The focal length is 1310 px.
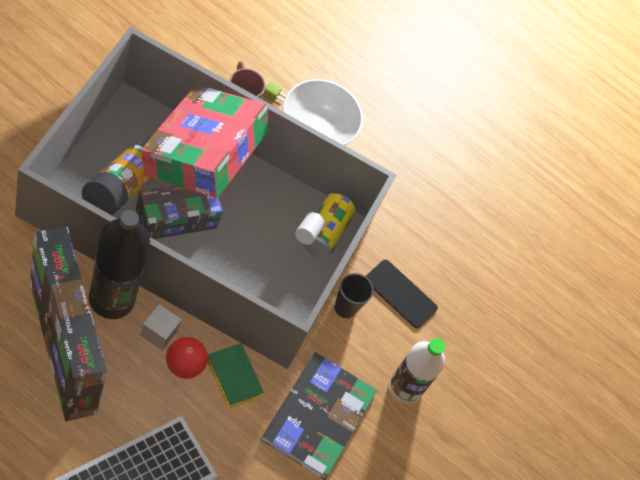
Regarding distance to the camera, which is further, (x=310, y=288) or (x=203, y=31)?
(x=203, y=31)

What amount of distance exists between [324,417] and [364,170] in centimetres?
49.2

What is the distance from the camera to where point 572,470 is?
2.522m

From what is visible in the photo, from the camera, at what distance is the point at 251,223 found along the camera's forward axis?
2.615 meters

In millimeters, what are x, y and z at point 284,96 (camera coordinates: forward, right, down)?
(2769, -75, -304)

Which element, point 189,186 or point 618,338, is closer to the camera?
point 189,186

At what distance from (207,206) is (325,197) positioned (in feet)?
0.916

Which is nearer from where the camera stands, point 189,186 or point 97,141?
point 189,186

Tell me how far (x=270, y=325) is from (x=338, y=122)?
58.3 centimetres

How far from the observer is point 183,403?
7.876 ft

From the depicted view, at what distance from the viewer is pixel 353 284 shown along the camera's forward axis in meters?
2.545

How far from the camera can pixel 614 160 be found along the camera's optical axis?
2916 mm

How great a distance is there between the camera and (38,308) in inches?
94.20

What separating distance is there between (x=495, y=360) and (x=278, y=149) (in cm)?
60.7

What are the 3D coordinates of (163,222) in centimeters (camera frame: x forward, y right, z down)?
(249.4, -29.9, -3.3)

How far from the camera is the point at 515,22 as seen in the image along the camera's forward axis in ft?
9.990

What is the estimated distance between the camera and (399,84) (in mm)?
2876

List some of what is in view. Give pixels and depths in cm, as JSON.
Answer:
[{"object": "plug", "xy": [273, 92], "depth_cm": 275.1}, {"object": "sponge", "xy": [235, 376], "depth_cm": 242.2}]
